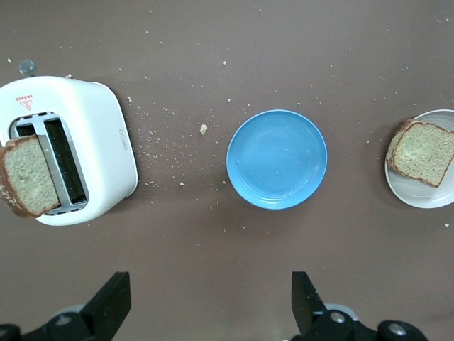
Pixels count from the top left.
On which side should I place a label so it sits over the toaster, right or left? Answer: left
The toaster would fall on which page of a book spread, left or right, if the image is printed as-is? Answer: left
